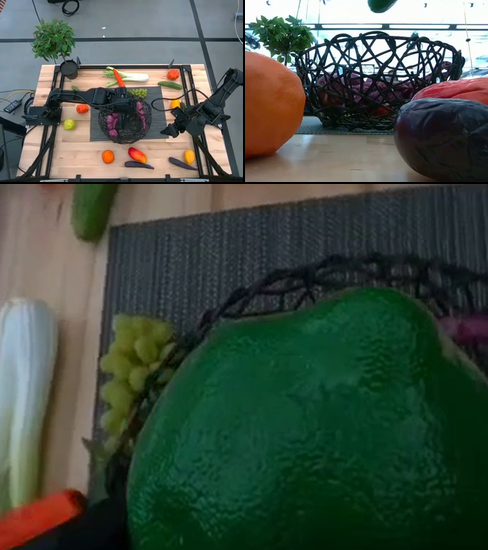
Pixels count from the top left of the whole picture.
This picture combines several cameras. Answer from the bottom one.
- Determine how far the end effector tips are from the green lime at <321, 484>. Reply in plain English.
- Around 4.6 cm, I'd say.
